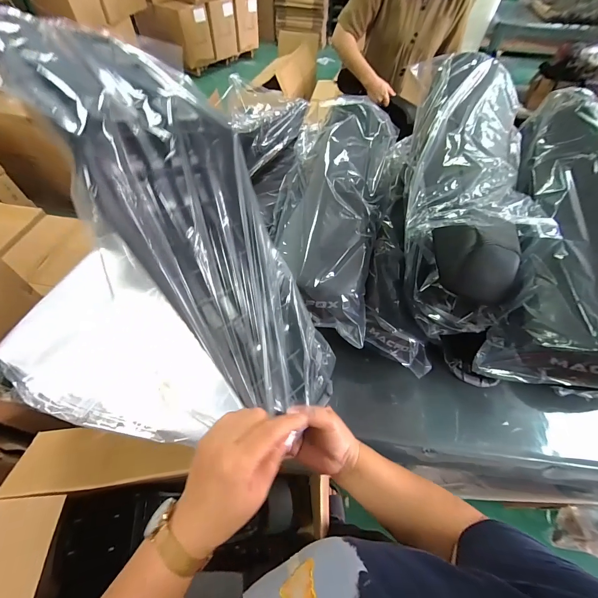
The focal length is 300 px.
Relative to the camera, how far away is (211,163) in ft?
1.29

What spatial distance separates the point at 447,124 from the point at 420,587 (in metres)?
0.67

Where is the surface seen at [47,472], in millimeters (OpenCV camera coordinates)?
(-654, 451, 772)

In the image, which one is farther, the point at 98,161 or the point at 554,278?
the point at 554,278

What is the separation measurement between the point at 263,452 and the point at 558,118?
812 millimetres

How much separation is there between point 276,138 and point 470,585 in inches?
33.56

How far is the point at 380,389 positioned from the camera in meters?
0.84

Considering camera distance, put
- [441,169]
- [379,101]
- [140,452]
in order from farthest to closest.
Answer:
1. [379,101]
2. [140,452]
3. [441,169]

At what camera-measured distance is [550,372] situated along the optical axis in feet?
1.42

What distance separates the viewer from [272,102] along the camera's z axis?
2.633 ft

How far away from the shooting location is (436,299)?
558mm

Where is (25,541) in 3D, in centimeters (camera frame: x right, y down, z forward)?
(-64.4, 57.2, 70.0)

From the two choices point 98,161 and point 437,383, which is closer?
point 98,161

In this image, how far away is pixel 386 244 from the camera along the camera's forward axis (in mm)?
660

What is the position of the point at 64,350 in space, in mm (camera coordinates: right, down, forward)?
(-531, 116, 673)

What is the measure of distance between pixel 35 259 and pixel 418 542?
4.825 ft

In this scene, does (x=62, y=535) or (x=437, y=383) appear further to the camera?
(x=62, y=535)

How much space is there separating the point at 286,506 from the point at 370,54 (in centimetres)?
172.8

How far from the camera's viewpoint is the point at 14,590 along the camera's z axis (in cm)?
65.8

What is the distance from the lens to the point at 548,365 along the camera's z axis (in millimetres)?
438

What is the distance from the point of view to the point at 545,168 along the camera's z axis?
0.57 meters

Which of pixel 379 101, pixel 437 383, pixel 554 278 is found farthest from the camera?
pixel 379 101

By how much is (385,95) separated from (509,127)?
72.6cm
